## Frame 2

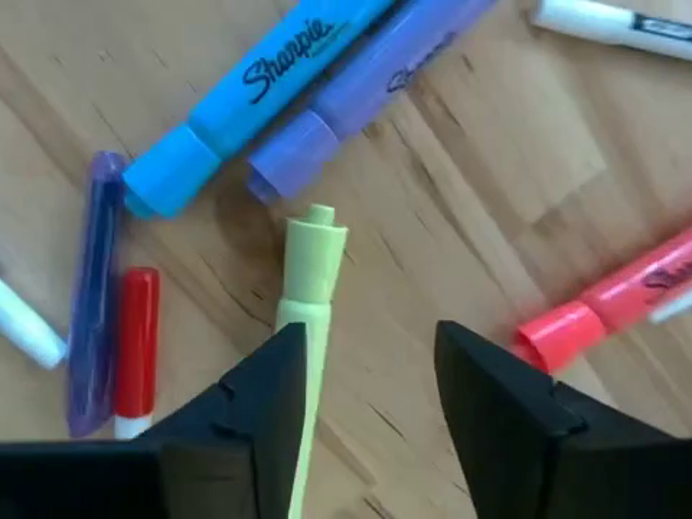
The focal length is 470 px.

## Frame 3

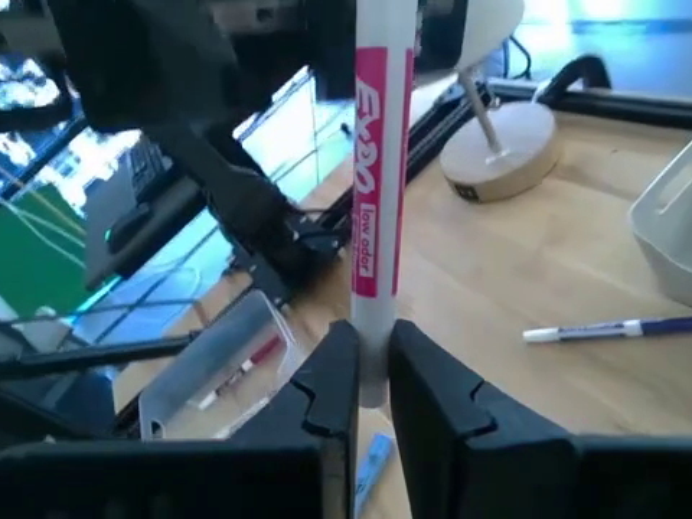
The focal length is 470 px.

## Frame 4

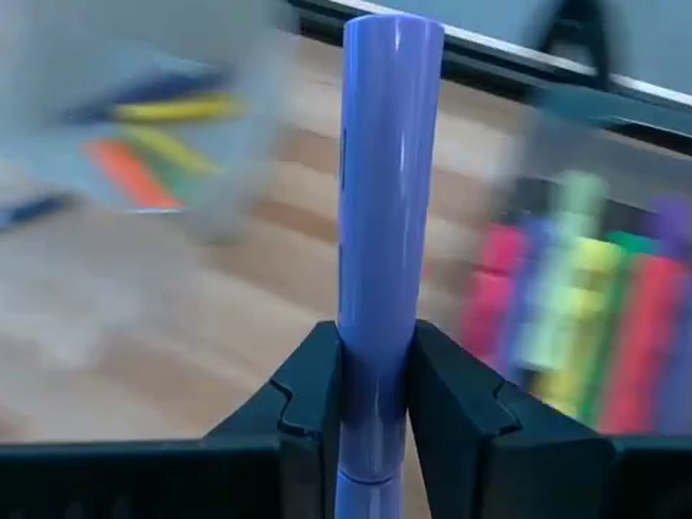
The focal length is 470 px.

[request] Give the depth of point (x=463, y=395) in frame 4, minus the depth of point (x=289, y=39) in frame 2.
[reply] -5.6 centimetres
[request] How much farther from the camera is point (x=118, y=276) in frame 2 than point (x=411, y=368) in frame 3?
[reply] 6.3 centimetres
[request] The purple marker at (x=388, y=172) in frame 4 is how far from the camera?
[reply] about 8.2 centimetres
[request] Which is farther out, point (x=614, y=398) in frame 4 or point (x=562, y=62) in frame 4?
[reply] point (x=562, y=62) in frame 4
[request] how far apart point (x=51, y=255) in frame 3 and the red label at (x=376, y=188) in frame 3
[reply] about 345.9 centimetres
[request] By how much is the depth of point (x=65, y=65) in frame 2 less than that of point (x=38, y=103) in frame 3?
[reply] 2.3 centimetres
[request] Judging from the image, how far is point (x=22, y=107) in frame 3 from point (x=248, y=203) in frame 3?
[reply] about 40.7 centimetres
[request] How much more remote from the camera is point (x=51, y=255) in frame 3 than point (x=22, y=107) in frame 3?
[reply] about 280.8 centimetres
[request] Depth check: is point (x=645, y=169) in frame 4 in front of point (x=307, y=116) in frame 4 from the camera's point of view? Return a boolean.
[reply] true
